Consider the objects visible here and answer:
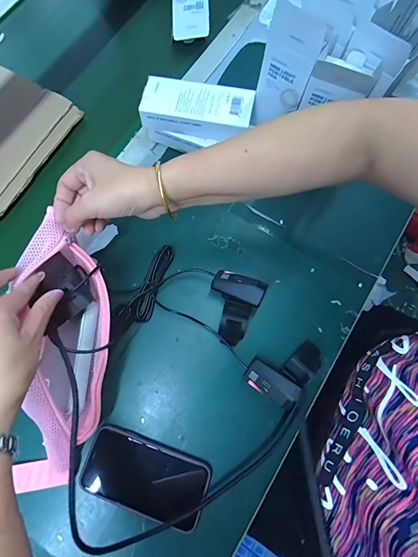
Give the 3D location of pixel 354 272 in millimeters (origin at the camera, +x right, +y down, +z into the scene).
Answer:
(212, -9, 486)

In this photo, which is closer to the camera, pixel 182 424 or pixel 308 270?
pixel 182 424

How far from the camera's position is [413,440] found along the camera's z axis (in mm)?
226

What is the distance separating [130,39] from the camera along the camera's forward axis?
718mm

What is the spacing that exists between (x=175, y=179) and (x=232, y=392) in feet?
0.949

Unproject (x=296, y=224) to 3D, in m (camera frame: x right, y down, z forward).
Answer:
(0.133, -0.084, 0.501)

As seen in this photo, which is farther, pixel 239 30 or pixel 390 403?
pixel 239 30

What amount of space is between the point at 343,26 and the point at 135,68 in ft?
1.865

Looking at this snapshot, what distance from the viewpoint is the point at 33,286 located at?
0.336 m

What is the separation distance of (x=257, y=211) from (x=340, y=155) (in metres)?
0.206

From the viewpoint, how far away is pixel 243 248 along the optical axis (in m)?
0.489

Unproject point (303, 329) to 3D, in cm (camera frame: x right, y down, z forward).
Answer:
(13.1, 7.0, 46.4)

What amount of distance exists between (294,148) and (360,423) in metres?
0.246

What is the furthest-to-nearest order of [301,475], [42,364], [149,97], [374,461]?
[301,475] > [149,97] > [42,364] > [374,461]

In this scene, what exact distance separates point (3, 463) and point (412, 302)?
4.367ft

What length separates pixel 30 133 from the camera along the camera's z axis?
524 mm

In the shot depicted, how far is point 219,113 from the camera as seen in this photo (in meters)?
0.457

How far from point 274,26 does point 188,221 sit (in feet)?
0.862

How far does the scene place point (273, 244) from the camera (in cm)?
49.4

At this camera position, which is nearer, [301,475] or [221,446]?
[221,446]

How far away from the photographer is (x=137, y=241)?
1.566 ft

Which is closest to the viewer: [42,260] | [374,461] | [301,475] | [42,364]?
[374,461]

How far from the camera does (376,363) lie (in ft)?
0.933
